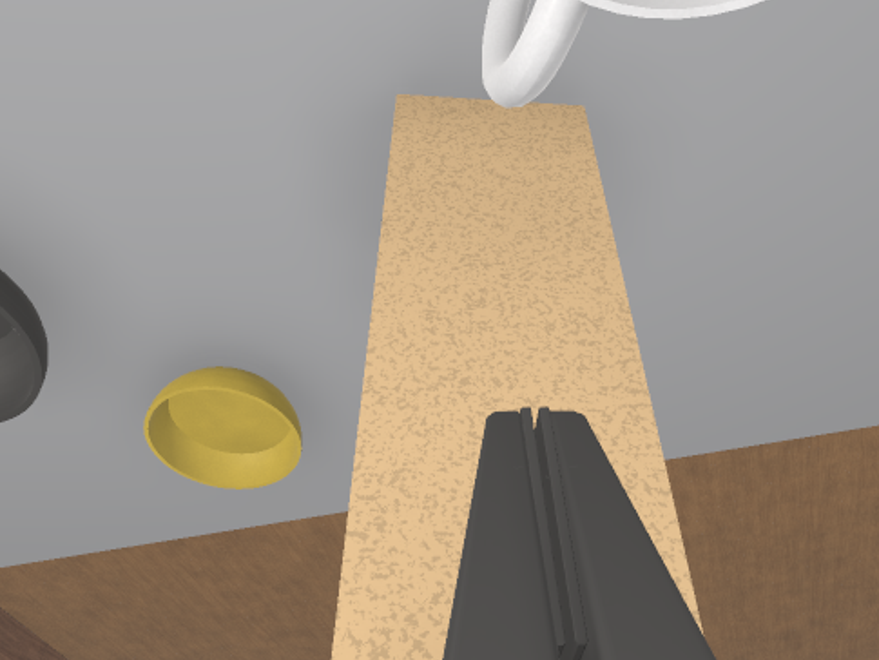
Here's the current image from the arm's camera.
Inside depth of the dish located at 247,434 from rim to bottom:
1.6 centimetres
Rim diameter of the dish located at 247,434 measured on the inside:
6.4 centimetres
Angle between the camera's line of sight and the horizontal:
48°
